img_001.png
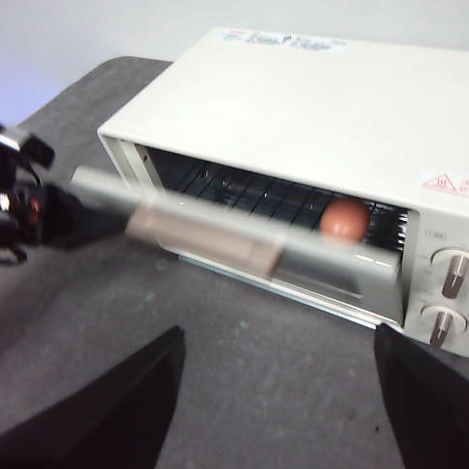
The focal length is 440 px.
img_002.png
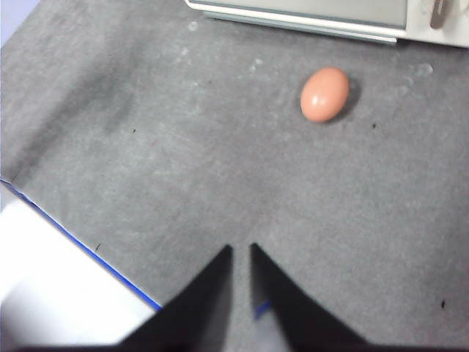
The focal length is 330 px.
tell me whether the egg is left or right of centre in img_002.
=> Right
